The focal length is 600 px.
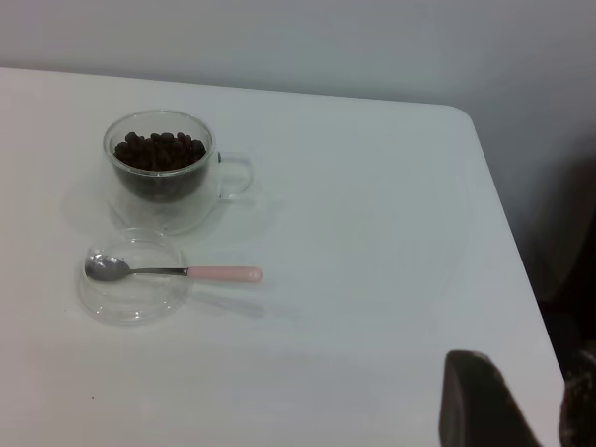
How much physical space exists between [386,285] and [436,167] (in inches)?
6.71

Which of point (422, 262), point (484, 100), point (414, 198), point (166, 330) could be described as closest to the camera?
point (166, 330)

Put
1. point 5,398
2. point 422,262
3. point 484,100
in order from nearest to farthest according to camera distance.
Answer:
point 5,398 < point 422,262 < point 484,100

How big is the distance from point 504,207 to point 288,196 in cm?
43.1

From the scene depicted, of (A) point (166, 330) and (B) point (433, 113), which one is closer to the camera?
(A) point (166, 330)

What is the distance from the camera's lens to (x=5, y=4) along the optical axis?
62.6cm

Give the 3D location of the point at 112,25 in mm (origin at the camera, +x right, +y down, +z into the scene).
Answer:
(-197, -212, 646)

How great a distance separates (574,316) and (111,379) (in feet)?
1.794

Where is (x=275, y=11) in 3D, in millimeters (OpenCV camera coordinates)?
(-23, -223, 636)

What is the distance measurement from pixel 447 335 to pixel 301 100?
1.040ft

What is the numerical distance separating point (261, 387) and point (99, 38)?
441 mm

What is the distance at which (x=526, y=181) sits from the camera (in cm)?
82.0

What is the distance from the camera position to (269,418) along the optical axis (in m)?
0.402

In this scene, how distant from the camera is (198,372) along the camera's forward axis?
42.0cm

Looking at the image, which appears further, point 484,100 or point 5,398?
point 484,100

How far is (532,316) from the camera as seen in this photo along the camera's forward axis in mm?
487

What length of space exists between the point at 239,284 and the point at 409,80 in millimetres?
356

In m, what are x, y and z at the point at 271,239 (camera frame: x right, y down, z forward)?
(-0.022, 0.014, 0.513)

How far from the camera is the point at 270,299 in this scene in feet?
1.540

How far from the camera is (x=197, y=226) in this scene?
51.3cm

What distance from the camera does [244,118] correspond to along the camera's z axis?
62.4 cm

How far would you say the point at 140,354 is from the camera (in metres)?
0.424

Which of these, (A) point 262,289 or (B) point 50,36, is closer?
(A) point 262,289
